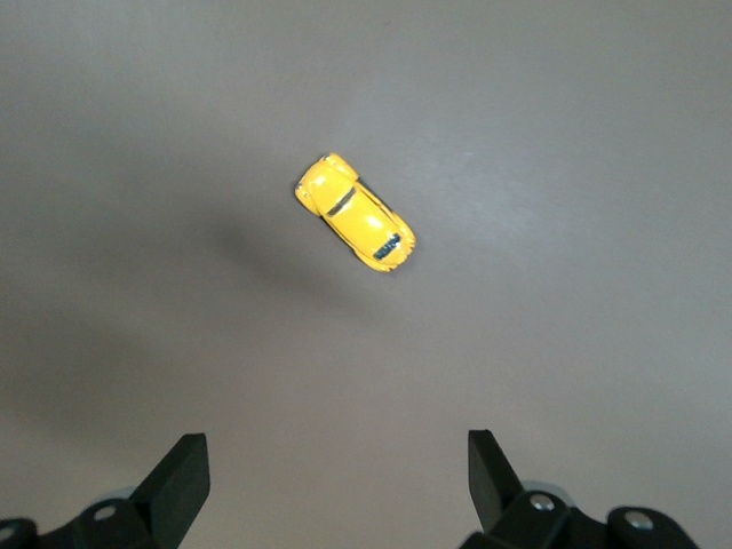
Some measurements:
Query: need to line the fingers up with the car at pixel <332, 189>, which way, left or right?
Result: left
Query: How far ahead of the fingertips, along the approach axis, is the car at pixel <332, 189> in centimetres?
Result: 17.8
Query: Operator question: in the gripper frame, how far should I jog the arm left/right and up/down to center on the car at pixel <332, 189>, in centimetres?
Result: left 1.5 and up 10.4
